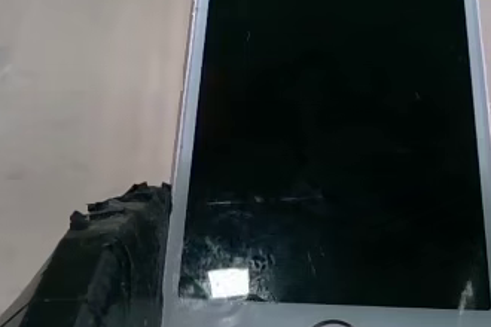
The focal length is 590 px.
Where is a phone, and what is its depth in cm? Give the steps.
Position in the image: (329, 103)
Edges: (180, 121), (490, 129)
Size in the image = sqrt((490 - 180)^2 + (129 - 121)^2) = 310 px
Real size: about 5.5 cm
Distance = focal length * real size / size in the image = 590 * 5.5 / 310 = 10.5 cm
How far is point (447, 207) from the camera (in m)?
0.098
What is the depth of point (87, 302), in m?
0.063
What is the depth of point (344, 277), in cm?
9.5
